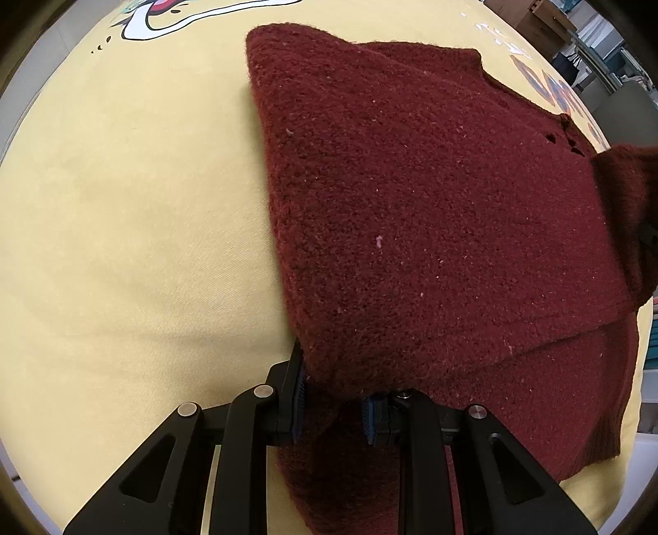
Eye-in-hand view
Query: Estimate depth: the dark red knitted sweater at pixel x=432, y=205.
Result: The camera is separated from the dark red knitted sweater at pixel x=432, y=205 by 106 mm.
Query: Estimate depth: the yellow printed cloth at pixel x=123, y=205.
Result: The camera is separated from the yellow printed cloth at pixel x=123, y=205 by 84 mm.
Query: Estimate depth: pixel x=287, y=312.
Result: The camera is separated from pixel x=287, y=312 by 96 mm.
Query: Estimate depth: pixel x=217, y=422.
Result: The camera is separated from pixel x=217, y=422 by 63 mm.
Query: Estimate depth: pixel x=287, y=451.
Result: The camera is separated from pixel x=287, y=451 by 83 mm.
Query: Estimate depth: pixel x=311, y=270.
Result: The camera is separated from pixel x=311, y=270 by 90 mm.
